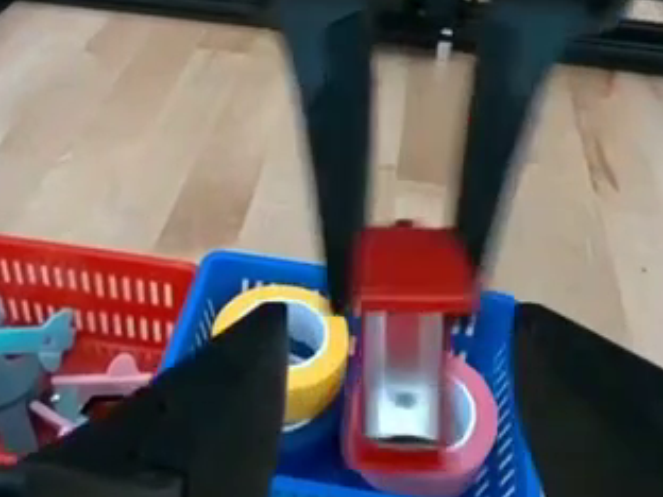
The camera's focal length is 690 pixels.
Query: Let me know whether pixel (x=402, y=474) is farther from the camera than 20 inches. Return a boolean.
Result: false
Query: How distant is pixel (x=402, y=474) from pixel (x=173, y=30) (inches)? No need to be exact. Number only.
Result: 19
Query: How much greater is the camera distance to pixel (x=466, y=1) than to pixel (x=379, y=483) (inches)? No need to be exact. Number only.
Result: 15
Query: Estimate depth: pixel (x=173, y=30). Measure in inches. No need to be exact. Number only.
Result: 25
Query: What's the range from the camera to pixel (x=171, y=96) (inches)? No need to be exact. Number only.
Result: 21
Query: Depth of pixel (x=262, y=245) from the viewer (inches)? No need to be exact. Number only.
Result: 17
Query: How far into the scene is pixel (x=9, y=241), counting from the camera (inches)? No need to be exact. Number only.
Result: 13
